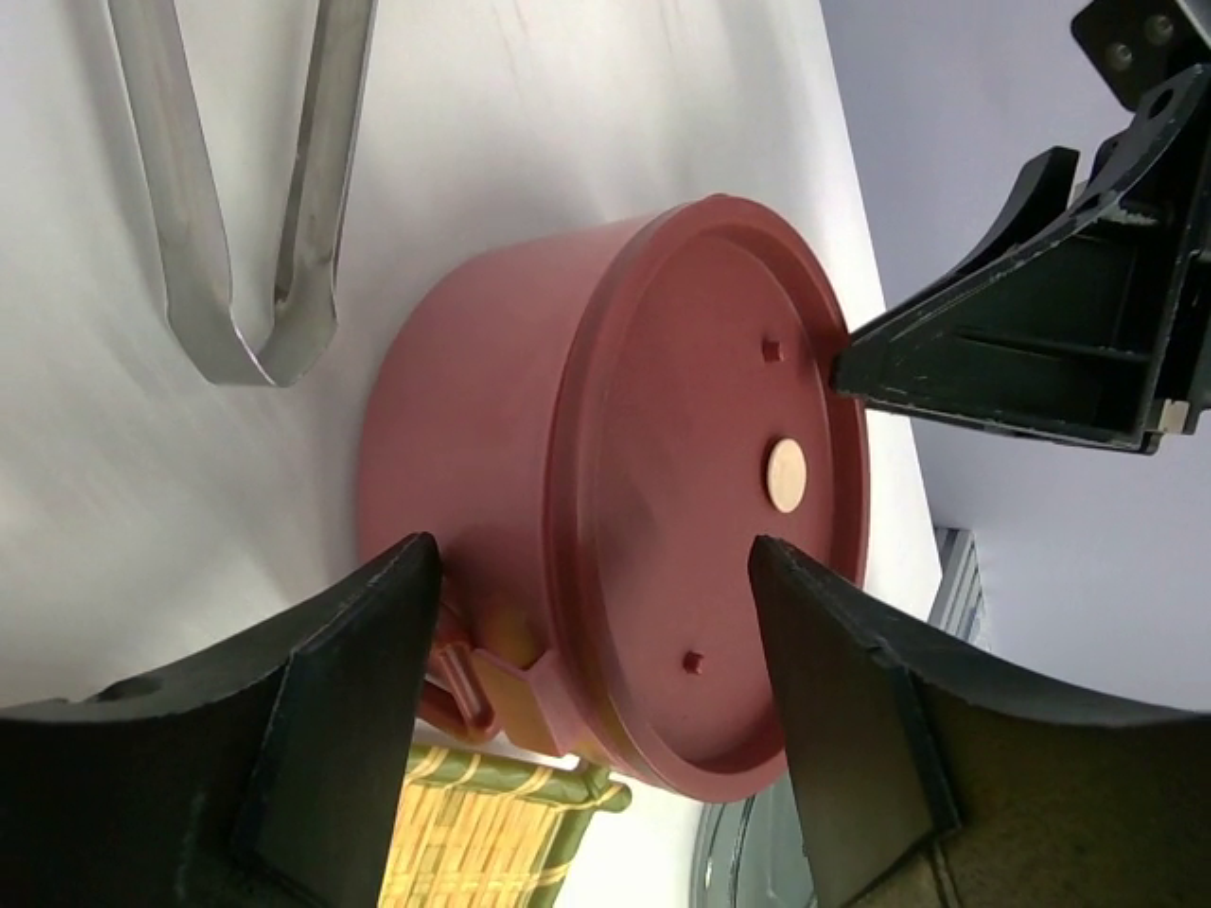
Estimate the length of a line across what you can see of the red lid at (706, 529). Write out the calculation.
Physical size ≈ 12.7 cm
Edges: (694, 791), (723, 197)
Apparent size = √((723 − 694)² + (791 − 197)²) = 595 px
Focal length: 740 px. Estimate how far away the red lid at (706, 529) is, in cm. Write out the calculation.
Depth = focal length × physical size / apparent size = 740 × 12.7 / 595 = 15.8 cm
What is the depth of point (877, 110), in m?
0.455
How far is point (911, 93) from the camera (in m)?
0.443
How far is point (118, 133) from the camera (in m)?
0.129
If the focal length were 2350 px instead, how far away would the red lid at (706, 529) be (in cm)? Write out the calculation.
Depth = focal length × physical size / apparent size = 2350 × 12.7 / 595 = 50.2 cm
